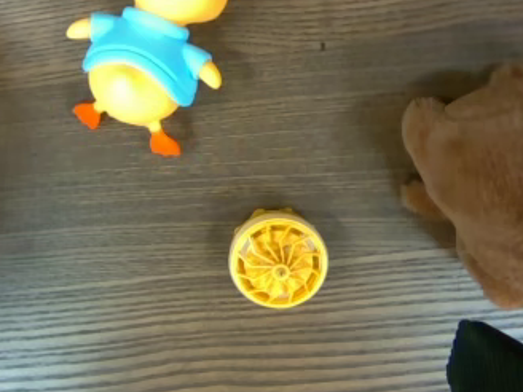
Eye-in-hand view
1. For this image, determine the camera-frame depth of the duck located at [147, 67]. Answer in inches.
9.3 in
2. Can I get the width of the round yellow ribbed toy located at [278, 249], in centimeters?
5.0 cm
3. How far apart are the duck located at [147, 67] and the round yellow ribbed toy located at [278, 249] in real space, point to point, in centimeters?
11.4 cm
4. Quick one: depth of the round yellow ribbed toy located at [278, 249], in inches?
10.5 in
